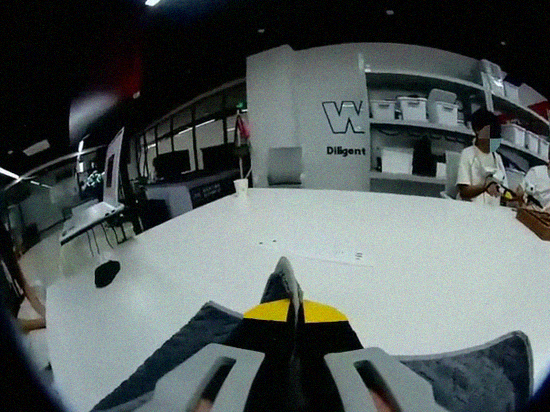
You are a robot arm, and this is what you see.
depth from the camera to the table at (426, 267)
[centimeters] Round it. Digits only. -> 27
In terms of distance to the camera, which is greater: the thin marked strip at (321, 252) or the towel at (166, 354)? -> thin marked strip
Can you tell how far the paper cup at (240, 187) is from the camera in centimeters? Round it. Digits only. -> 94
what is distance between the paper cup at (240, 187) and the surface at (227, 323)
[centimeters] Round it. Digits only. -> 77
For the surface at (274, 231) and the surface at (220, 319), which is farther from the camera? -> surface at (274, 231)
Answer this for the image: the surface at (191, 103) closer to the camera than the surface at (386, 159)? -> No.
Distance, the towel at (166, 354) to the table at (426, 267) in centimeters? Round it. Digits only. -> 45
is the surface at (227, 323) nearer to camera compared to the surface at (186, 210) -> Yes.
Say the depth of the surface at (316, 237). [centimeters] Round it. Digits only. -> 46
